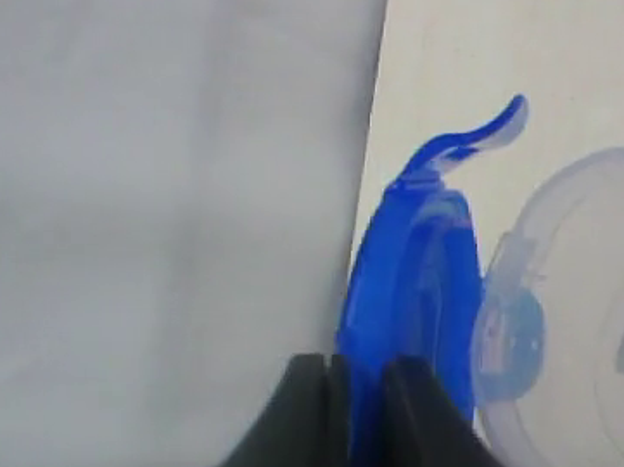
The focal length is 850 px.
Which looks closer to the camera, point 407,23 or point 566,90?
point 566,90

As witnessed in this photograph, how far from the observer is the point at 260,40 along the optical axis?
0.530 metres

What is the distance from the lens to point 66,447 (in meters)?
0.464

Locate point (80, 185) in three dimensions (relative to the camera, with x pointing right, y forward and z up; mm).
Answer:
(-125, 472, 26)

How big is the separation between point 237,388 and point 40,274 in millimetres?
133

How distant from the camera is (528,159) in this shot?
0.434 m

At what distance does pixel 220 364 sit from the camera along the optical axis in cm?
51.0

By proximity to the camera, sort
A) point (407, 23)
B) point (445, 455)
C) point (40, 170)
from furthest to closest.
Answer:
point (407, 23), point (40, 170), point (445, 455)

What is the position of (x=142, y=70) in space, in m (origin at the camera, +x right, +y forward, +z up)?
(-0.095, 0.491, 0.093)

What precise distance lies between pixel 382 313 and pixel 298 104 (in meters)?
0.425

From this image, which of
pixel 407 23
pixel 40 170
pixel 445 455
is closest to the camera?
pixel 445 455

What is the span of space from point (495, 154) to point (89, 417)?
261 mm

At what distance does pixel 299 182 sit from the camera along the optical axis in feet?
1.778

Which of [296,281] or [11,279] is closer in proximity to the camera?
[11,279]

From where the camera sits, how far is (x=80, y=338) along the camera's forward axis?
0.470 meters

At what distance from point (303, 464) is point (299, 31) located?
481mm

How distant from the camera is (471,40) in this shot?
48.8 centimetres

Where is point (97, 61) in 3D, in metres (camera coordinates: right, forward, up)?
(-0.117, 0.479, 0.094)

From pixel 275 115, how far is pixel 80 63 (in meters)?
0.120

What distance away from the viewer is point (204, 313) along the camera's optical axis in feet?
1.659

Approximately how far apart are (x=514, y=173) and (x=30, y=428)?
11.20 inches

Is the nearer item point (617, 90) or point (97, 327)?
point (617, 90)

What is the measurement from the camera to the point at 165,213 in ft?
1.624
